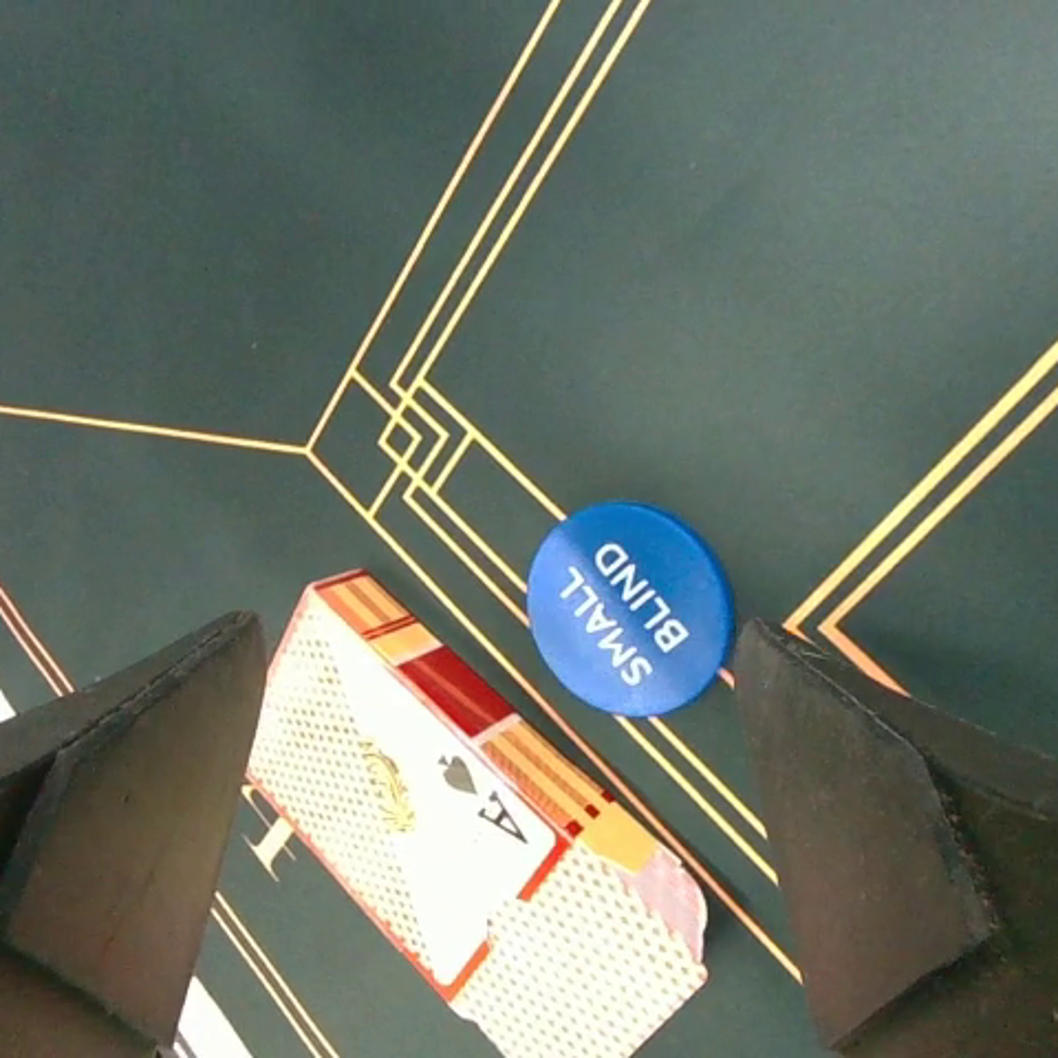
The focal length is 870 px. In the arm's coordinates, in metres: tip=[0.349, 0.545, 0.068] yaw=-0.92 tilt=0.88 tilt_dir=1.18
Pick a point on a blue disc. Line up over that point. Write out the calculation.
Blue disc: at (627, 589)
Where the gripper would land: (622, 584)
Gap right in the picture ≈ 0.000 m
Gap up in the picture ≈ -0.001 m
Picture right, in the arm's axes = (cos(yaw), sin(yaw)) = (cos(-0.92), sin(-0.92)) = (0.606, -0.796)
Picture up, in the arm's axes = (-sin(yaw), cos(yaw)) = (0.796, 0.606)
Move = gap right × picture right + gap up × picture up = 0.000 × (0.606, -0.796) + (-0.001) × (0.796, 0.606) = (-0.001, -0.001) m
New position = tip + move = (0.349, 0.545) + (-0.001, -0.001) = (0.348, 0.544) m
Length of the move = √((-0.001)² + (-0.001)²) = 0.001 m
Lined up before moving (within 0.02 m)? 0.001 < 0.02, so yes
